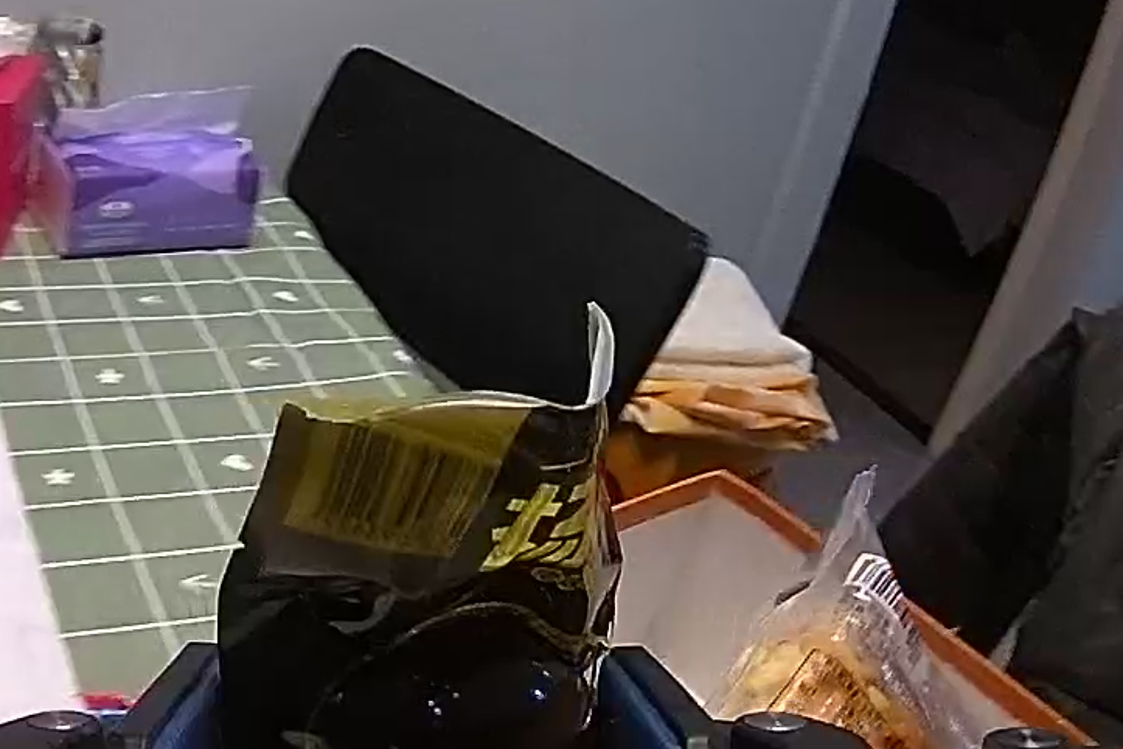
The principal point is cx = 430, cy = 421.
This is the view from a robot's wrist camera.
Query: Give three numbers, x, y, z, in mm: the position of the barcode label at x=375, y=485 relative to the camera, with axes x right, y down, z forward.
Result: -6, 10, 132
